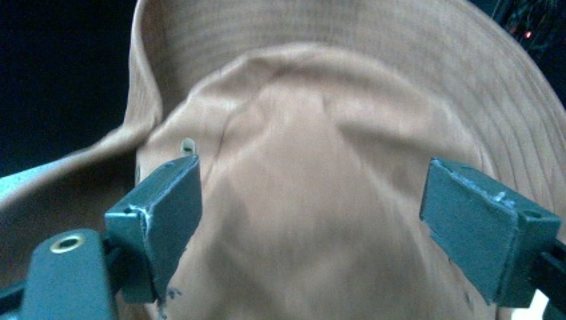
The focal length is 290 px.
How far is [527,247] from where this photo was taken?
6.3 cm

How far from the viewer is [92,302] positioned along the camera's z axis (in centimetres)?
4.7

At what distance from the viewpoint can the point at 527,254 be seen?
6.4cm

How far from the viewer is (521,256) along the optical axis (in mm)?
64

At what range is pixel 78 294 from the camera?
1.91 inches

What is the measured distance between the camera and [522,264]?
0.07m

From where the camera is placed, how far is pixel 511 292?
68 mm

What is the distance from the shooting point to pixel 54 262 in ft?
0.18

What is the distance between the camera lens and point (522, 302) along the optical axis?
6.8 cm
